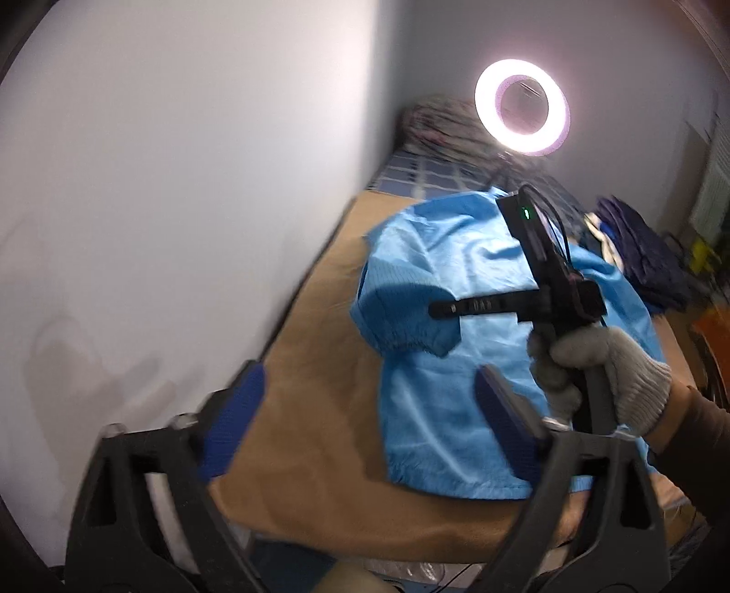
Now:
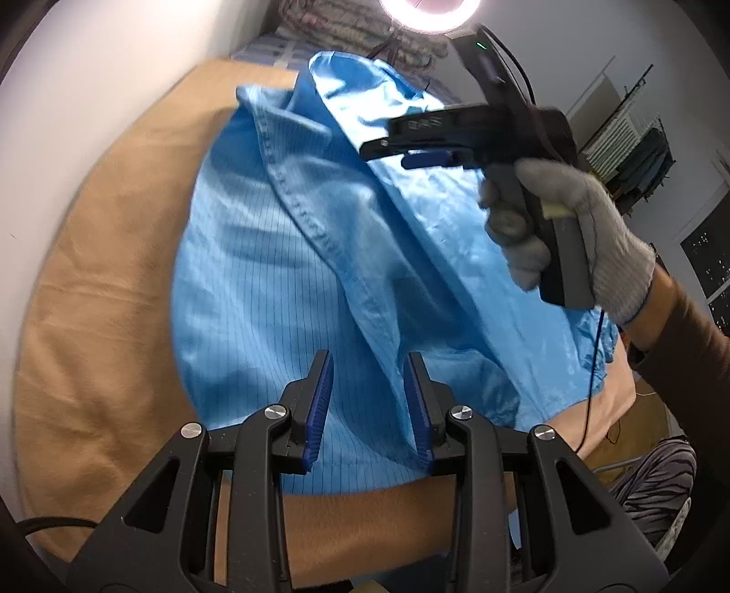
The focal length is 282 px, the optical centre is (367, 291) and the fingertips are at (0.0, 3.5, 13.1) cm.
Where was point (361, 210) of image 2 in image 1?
[479, 336]
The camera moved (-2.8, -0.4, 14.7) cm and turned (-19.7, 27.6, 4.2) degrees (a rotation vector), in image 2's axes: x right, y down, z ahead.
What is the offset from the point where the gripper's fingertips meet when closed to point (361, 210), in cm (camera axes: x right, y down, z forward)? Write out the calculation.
Same point in image 1: (479, 336)
Lens distortion: too large to triangulate
Estimated depth ≈ 21.6 cm
Right of the camera ≈ -0.4 cm
Down from the camera ≈ -6.4 cm
From the fingertips = (right, down, depth) - fingertips = (-0.4, -6.4, 21.6) - (0.0, 3.5, 13.1) = (-0.4, -9.9, 8.5) cm
Would closing now pinch that exact spot? no
